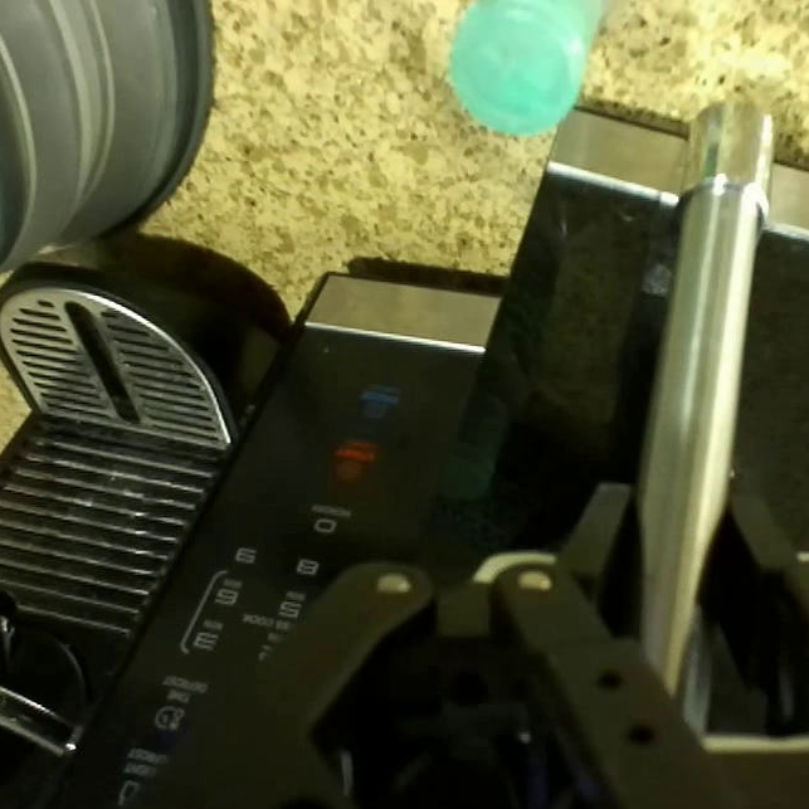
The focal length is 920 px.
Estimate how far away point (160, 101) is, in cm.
29.5
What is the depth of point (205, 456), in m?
0.377
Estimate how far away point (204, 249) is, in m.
0.370
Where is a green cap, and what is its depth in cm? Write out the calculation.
Location: (516, 69)
Edge pixels: (449, 68), (585, 68)
Span in the image = 585 - 449 = 136 px
Real span: about 2.3 cm
Depth = focal length * real span / span in the image = 920 * 2.3 / 136 = 15.6 cm
